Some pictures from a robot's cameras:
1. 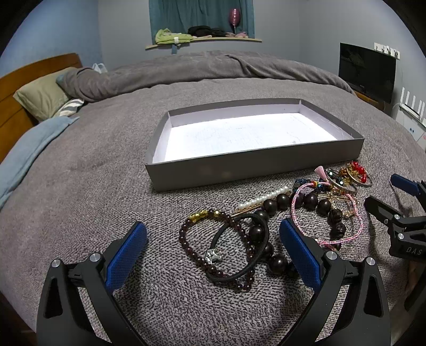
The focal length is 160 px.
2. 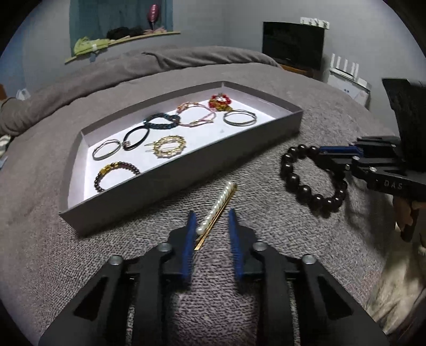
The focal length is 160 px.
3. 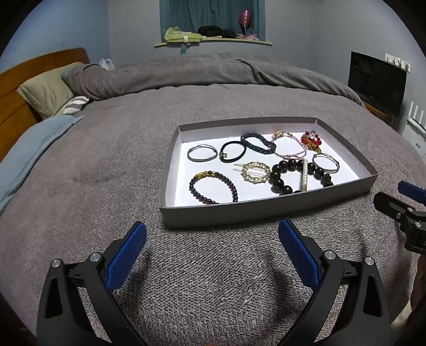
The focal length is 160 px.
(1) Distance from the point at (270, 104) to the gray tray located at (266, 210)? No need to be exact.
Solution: About 41 cm.
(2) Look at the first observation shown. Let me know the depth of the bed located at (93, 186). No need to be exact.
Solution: 18 cm, roughly.
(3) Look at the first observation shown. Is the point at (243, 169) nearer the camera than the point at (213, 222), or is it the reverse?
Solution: That would be the point at (213, 222).
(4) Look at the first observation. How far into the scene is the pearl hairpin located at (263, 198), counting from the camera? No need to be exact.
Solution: That's 14 cm.
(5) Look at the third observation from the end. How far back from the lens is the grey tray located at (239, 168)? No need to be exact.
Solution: Somewhere near 15 cm.
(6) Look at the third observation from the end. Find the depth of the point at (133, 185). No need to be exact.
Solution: Close to 17 cm.
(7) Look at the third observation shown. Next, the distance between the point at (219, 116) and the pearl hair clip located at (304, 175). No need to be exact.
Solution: They're about 26 cm apart.
